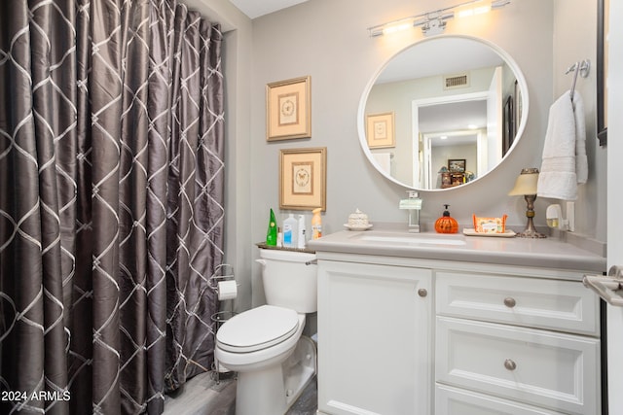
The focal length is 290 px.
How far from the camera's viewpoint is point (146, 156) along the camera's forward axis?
1438 millimetres

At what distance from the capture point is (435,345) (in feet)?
3.59

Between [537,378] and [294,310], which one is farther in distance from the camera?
[294,310]

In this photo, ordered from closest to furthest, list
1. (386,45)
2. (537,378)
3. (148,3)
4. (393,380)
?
(537,378) → (393,380) → (148,3) → (386,45)

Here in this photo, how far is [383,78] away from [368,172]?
58cm

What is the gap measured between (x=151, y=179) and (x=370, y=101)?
52.5 inches

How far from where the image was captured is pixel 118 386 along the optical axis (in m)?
1.30

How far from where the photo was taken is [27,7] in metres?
1.04

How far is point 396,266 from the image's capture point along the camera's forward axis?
115 centimetres

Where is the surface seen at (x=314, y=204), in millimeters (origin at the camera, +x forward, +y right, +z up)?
(1948, 23, 20)

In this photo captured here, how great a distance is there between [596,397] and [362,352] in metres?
0.75

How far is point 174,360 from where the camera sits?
166 cm

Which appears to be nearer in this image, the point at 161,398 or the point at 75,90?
the point at 75,90

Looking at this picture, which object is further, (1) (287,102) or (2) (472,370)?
(1) (287,102)

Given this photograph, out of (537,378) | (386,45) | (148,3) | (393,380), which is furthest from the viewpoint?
(386,45)

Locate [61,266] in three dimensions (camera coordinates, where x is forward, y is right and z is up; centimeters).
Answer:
(115, -100, -24)

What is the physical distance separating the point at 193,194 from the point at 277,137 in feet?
2.31

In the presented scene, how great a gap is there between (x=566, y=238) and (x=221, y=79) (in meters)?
2.13

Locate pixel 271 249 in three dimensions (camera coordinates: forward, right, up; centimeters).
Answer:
(182, -26, -27)

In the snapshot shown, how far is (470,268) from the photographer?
1041 mm

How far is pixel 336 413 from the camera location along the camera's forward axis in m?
1.28

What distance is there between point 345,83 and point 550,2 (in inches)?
42.5

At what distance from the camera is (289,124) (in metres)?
2.02
